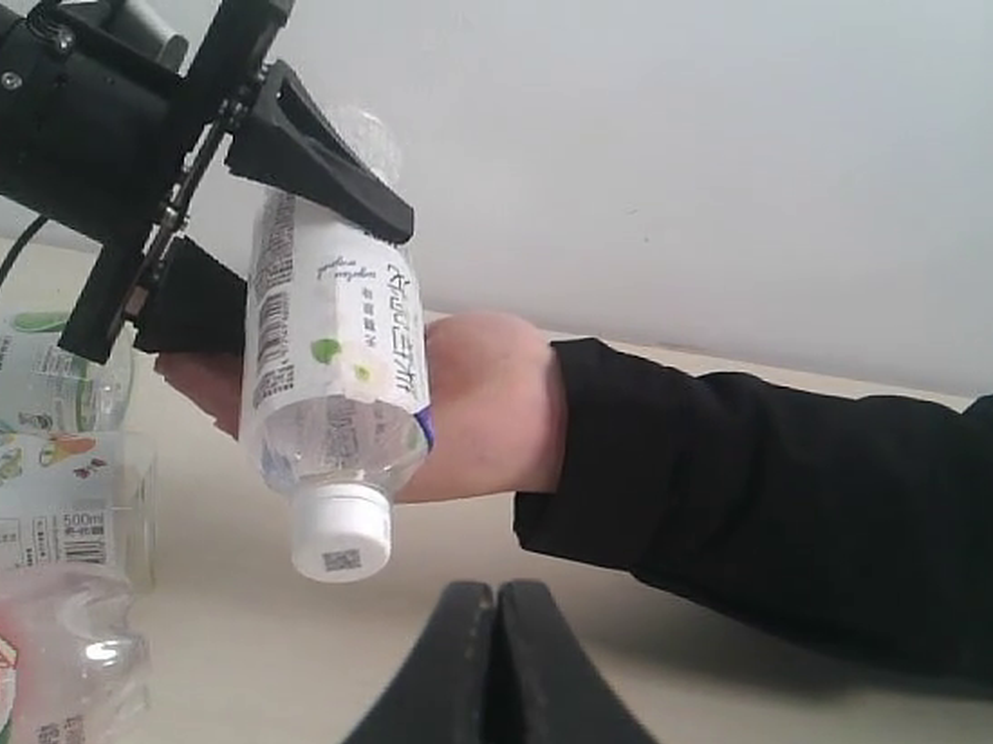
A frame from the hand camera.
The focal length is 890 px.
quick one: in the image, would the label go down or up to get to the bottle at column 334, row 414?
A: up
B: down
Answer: B: down
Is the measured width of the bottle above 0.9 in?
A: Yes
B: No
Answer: A: Yes
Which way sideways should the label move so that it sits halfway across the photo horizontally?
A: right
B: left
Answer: A: right
